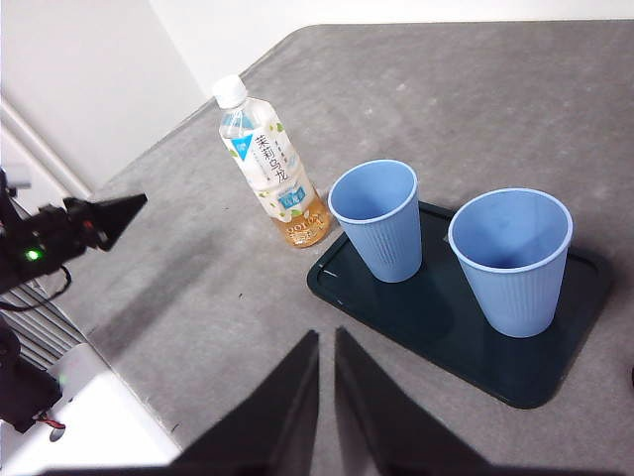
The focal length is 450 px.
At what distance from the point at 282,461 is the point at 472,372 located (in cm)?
33.1

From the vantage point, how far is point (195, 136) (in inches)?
33.06

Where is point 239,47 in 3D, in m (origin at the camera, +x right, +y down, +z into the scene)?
(-0.216, -0.477, 1.129)

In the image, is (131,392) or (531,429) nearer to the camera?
(531,429)

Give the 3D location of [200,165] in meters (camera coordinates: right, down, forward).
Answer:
(-0.211, -0.121, 0.759)

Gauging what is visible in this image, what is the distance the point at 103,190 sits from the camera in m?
0.82

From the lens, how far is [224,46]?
115.4 cm

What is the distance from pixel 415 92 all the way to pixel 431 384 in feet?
1.50

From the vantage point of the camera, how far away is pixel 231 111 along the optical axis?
413 mm

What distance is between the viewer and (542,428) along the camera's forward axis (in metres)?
0.33

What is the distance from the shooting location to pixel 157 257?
62.7cm

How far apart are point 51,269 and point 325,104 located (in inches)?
18.81

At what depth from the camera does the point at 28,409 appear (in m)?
0.49

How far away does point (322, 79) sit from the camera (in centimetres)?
80.8

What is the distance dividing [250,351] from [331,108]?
0.43m

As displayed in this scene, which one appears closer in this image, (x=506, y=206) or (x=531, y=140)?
(x=506, y=206)

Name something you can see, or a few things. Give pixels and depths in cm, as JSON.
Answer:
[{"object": "tray", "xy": [437, 332], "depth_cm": 40.2}, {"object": "pale bottle", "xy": [269, 168], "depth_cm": 44.5}]

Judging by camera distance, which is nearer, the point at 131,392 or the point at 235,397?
the point at 235,397
